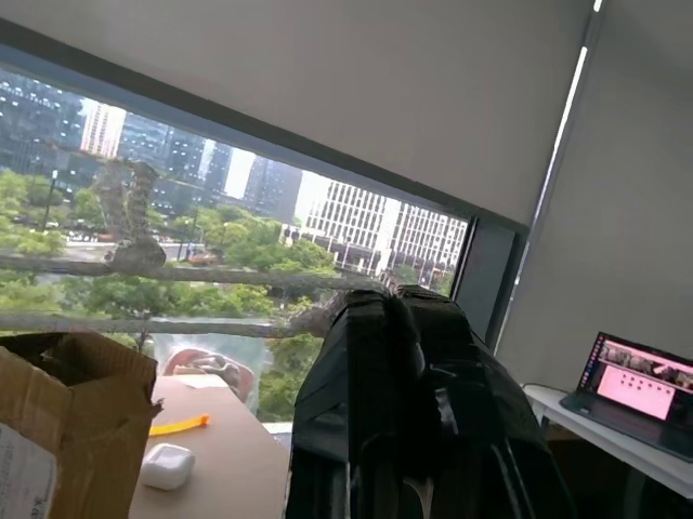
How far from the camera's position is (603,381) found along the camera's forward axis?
1.228 m

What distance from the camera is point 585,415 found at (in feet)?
3.475

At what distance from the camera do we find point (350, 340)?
0.231ft

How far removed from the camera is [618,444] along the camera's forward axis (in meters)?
0.938

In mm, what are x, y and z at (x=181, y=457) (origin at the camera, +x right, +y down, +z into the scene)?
(-187, 241, 512)

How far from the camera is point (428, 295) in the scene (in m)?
0.087

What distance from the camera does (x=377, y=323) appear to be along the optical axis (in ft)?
0.249

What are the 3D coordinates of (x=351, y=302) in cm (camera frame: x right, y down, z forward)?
(0.3, 0.9, 8.8)

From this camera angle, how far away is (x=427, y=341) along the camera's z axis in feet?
0.226

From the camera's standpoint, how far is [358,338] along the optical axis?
0.232ft

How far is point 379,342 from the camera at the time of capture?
0.072 meters
